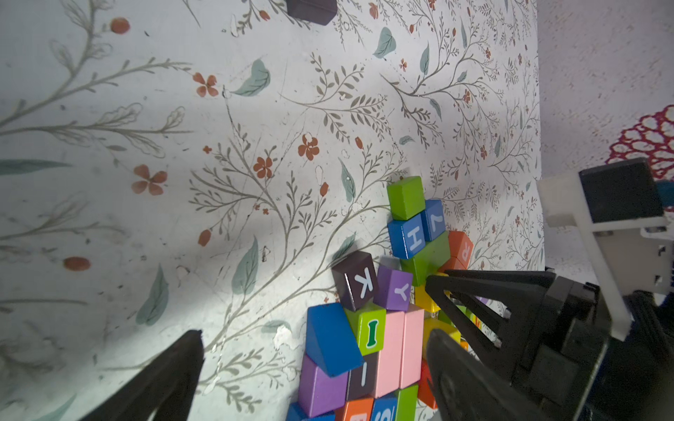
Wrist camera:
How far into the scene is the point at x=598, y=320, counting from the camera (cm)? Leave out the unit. 14.1
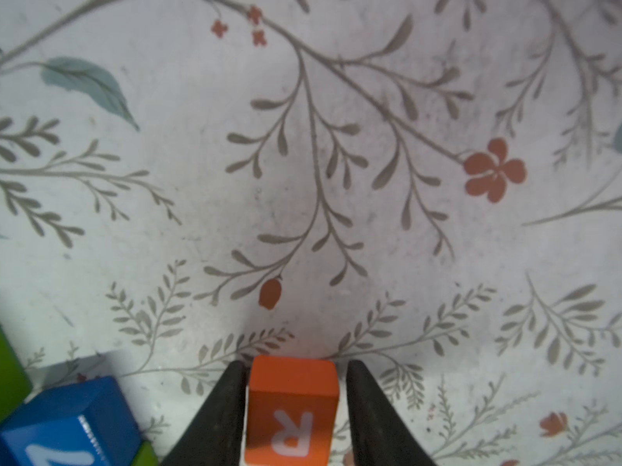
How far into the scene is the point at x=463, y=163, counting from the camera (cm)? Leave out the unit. 8.3
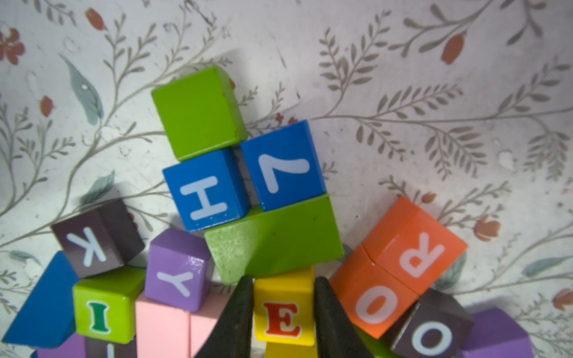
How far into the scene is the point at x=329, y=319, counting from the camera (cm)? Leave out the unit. 6.9
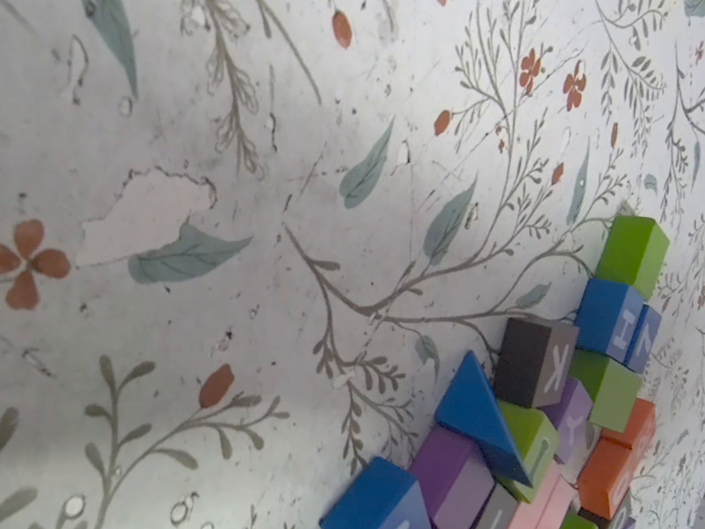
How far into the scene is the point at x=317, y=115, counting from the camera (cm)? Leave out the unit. 14.0
